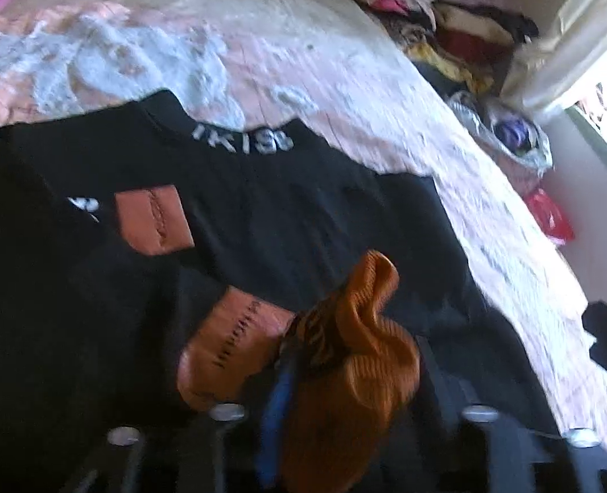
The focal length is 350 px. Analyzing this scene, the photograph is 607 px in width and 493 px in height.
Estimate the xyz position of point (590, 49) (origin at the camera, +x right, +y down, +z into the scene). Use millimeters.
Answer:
(1248, -940, 996)

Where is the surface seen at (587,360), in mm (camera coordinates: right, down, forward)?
(345, 140, 309)

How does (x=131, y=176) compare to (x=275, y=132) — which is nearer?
(x=131, y=176)

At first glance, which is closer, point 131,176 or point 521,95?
point 131,176

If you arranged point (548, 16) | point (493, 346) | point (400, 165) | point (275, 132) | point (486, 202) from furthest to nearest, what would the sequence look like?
point (548, 16) → point (486, 202) → point (400, 165) → point (275, 132) → point (493, 346)

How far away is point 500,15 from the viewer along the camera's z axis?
133.3cm

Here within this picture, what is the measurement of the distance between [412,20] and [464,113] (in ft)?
1.627

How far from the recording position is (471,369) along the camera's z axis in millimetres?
215

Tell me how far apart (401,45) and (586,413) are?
151.7cm

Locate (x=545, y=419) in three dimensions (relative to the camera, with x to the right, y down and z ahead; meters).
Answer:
(0.190, 0.140, 0.206)

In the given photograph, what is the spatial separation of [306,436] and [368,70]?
2.199ft

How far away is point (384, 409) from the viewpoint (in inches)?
3.21

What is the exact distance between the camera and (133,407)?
0.390 feet

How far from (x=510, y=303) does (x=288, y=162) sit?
24.8 centimetres

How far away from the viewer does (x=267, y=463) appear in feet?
0.221

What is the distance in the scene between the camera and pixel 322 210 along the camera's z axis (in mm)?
260

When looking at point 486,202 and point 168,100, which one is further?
point 486,202

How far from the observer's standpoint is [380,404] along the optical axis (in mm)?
82

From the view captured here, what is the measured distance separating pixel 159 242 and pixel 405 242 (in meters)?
0.188

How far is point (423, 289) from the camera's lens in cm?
25.1

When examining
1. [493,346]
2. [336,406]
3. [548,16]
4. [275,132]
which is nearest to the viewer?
[336,406]

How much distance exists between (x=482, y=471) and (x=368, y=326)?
0.177ft

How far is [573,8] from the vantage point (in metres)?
1.106
